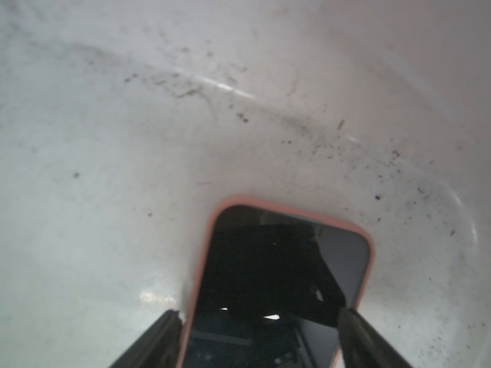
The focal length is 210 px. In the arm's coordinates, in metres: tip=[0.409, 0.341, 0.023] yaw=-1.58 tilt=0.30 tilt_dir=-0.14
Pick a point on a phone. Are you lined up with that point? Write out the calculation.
Phone: at (276, 270)
Where the gripper would land: (262, 306)
Offset right in the picture ≈ 0.006 m
Offset up in the picture ≈ 0.017 m
Picture right, in the arm's axes = (cos(yaw), sin(yaw)) = (cos(-1.58), sin(-1.58)) = (-0.009, -1.000)
Picture up, in the arm's axes = (-sin(yaw), cos(yaw)) = (1.000, -0.009)
Move = offset right × picture right + offset up × picture up = 0.006 × (-0.009, -1.000) + 0.017 × (1.000, -0.009) = (0.017, -0.006) m
Goal = tip + move = (0.409, 0.341) + (0.017, -0.006) = (0.426, 0.335) m
Distance to move = √(0.017² + (-0.006)²) = 0.018 m
Lined up (within 0.02 m)? 0.018 < 0.02, so yes
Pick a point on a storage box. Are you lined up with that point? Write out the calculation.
Storage box: at (130, 143)
Where the gripper would land: (262, 306)
Offset right in the picture ≈ -0.054 m
Offset up in the picture ≈ 0.070 m
Picture right, in the arm's axes = (cos(yaw), sin(yaw)) = (cos(-1.58), sin(-1.58)) = (-0.009, -1.000)
Picture up, in the arm's axes = (-sin(yaw), cos(yaw)) = (1.000, -0.009)
Move = offset right × picture right + offset up × picture up = -0.054 × (-0.009, -1.000) + 0.070 × (1.000, -0.009) = (0.070, 0.053) m
Goal = tip + move = (0.409, 0.341) + (0.070, 0.053) = (0.479, 0.394) m
Distance to move = √(0.070² + 0.053²) = 0.088 m
Lined up (within 0.02 m)? 0.088 ≥ 0.02, so no
